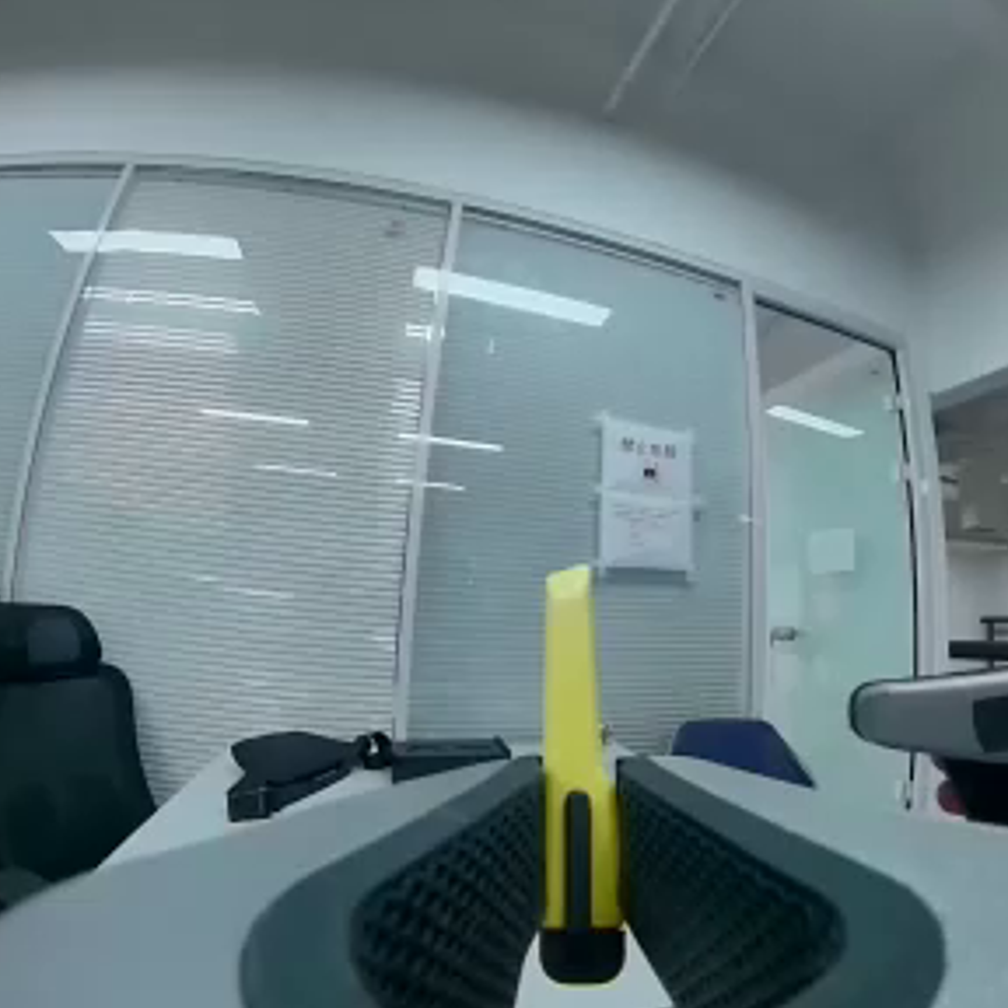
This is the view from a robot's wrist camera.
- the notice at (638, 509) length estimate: 44.6 centimeters
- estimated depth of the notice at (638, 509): 153.4 centimeters
